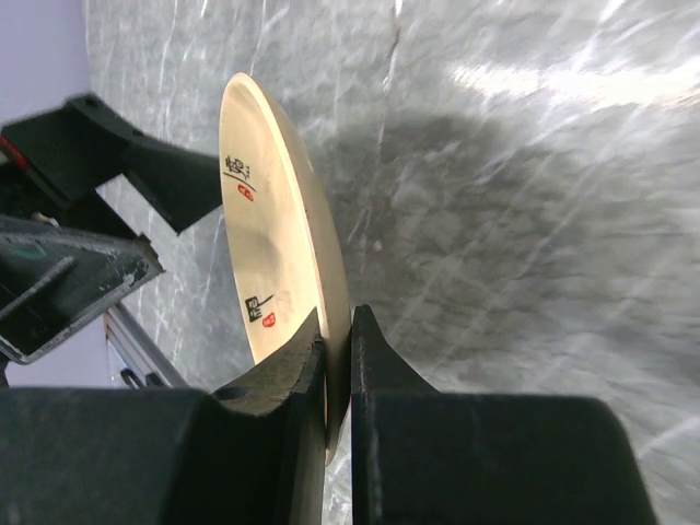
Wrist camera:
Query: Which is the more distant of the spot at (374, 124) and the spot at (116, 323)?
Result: the spot at (116, 323)
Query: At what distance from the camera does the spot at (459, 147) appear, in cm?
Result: 18.2 cm
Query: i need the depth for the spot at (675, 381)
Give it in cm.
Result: 14.1 cm
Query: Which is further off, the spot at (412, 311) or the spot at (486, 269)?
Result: the spot at (412, 311)
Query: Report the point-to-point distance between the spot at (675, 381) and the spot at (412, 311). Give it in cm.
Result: 11.1 cm
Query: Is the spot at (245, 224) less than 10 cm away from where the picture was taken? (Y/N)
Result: N
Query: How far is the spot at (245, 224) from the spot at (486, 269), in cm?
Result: 12.4 cm
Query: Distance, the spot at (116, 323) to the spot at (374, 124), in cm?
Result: 60.1 cm
